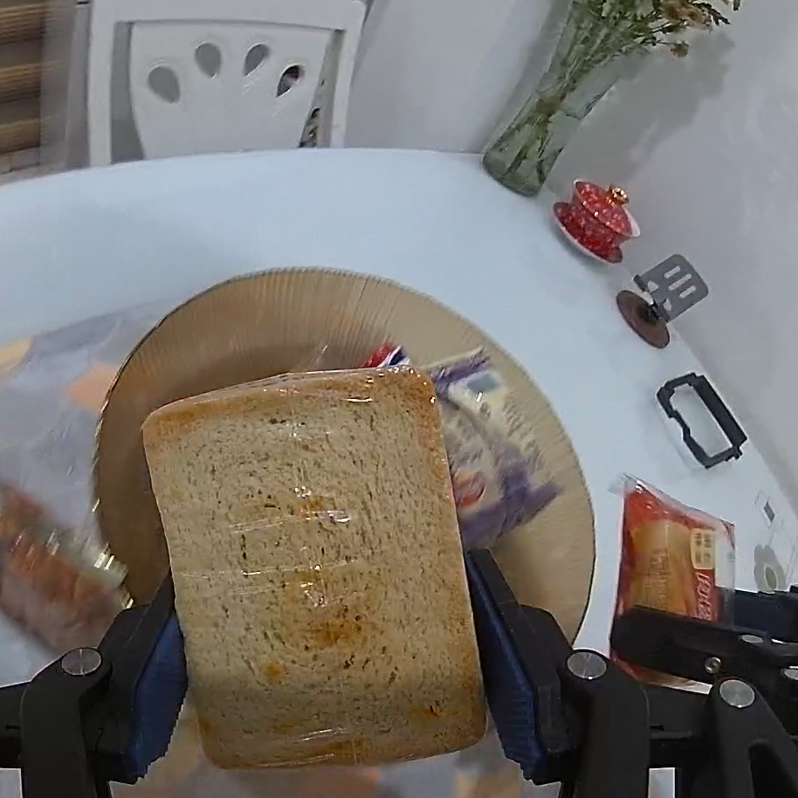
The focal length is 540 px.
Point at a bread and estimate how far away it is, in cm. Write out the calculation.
Pixel: (305, 497)
Edges: (176, 596), (460, 548)
Size in the image = √((460 - 176)² + (596 - 548)²) = 288 px
Actual size ≈ 5.1 cm
Distance from the camera = focal length · actual size / size in the image = 540 · 5.1 / 288 = 9.6 cm
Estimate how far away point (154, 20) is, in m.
0.45
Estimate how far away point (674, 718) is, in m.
0.06
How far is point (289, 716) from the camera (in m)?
0.09
